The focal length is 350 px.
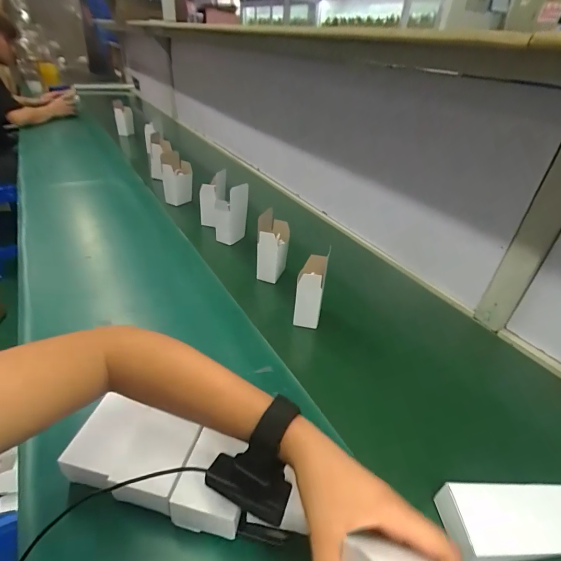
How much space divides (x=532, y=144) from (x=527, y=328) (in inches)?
17.25

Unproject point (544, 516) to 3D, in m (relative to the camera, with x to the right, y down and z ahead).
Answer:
(0.264, 0.236, 0.346)

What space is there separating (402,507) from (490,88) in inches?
30.49

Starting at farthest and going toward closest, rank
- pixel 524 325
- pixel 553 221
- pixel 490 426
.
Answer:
pixel 524 325, pixel 553 221, pixel 490 426

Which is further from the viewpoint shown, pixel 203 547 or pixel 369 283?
pixel 369 283

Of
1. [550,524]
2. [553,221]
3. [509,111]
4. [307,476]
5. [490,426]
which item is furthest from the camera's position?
[509,111]

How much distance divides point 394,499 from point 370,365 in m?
0.286

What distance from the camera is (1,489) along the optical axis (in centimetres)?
67.5

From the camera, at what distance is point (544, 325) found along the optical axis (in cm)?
59.8

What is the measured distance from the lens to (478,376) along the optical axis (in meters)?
0.537

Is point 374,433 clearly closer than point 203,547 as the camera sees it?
No

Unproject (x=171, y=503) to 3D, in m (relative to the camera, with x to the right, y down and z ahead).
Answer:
(-0.102, 0.208, 0.323)

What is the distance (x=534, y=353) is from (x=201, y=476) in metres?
0.598

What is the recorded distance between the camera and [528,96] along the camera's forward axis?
2.324 feet

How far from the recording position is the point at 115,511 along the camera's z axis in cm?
36.7

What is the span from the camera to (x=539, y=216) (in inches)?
22.45

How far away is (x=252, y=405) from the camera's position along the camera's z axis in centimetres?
28.1

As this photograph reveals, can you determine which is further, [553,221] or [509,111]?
[509,111]

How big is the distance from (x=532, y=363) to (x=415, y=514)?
49.8 cm

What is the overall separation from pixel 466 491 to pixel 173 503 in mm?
301

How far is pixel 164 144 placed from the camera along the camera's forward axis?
4.027 feet

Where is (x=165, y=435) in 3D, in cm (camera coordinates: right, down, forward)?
(-12.7, 17.2, 38.5)

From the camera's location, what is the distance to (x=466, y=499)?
0.363 meters
